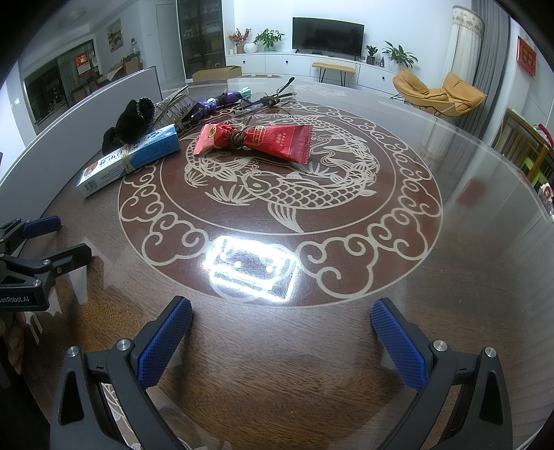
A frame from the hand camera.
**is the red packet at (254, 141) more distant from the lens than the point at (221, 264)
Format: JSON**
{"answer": true}

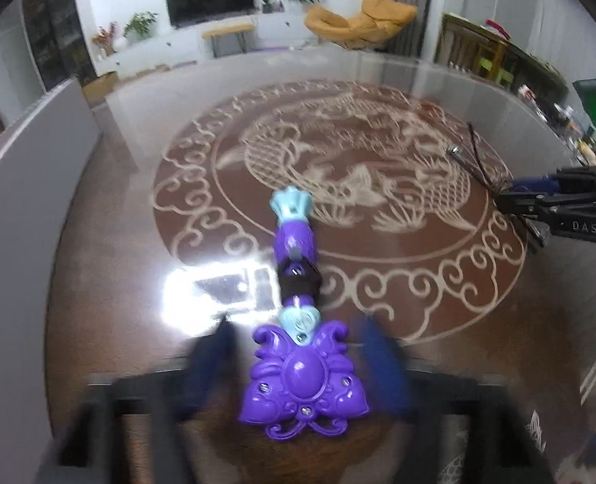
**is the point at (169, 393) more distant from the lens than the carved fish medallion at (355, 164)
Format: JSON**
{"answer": false}

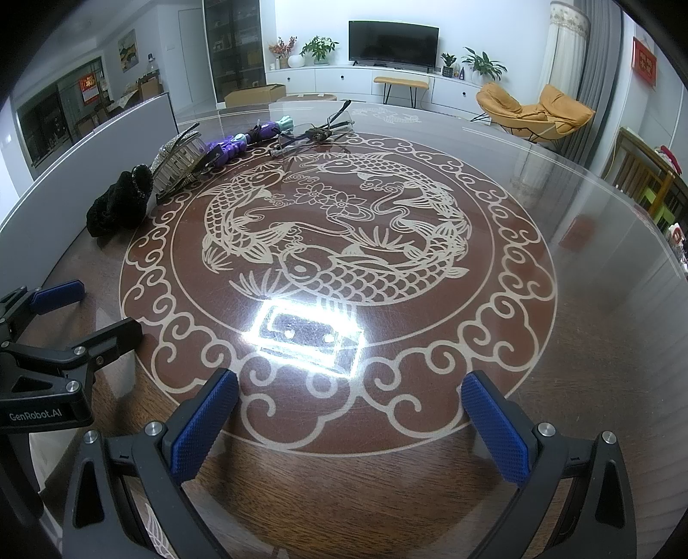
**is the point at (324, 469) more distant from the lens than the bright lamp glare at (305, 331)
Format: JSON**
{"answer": false}

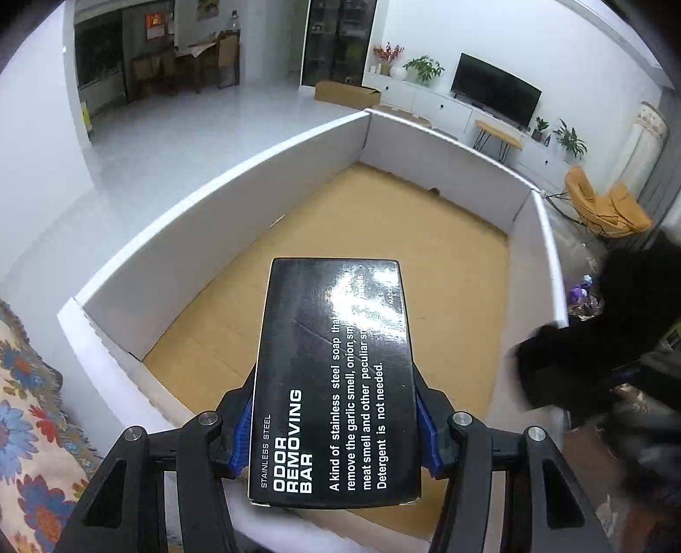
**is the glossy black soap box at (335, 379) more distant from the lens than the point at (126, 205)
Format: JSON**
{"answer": false}

